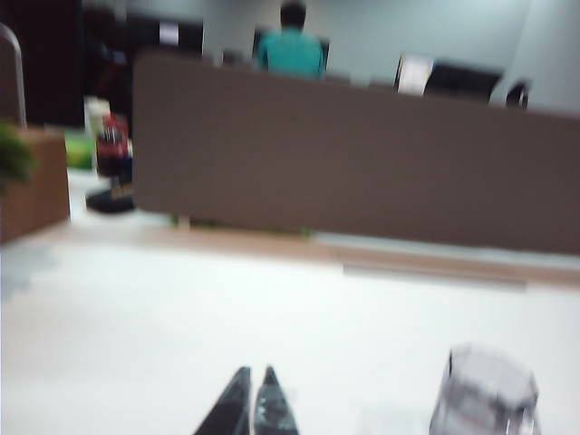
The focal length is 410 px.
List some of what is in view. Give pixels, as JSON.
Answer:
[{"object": "blurred mug", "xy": [484, 393]}]

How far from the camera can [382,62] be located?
399.6 cm

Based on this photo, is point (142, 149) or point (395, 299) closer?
point (395, 299)

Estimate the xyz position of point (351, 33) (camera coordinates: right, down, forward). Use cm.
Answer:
(50.7, -175.2, 392.0)

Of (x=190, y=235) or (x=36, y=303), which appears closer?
(x=36, y=303)

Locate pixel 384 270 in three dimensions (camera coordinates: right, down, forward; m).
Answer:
(0.168, 0.101, 0.795)

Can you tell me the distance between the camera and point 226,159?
0.802m

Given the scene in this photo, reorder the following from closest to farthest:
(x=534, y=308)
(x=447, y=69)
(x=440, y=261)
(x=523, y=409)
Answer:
(x=523, y=409), (x=534, y=308), (x=440, y=261), (x=447, y=69)

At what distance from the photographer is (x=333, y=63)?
4011 millimetres

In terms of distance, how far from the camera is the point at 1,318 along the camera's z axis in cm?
52.0

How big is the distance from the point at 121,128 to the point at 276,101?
18.36 inches

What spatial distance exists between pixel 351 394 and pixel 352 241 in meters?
0.463

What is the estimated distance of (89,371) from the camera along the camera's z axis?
0.460 meters

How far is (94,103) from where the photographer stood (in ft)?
3.540

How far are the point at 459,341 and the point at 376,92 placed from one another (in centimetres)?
45.3

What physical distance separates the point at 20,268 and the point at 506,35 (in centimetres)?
440.7

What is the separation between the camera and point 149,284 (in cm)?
64.1

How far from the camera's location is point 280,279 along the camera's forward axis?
0.710 meters
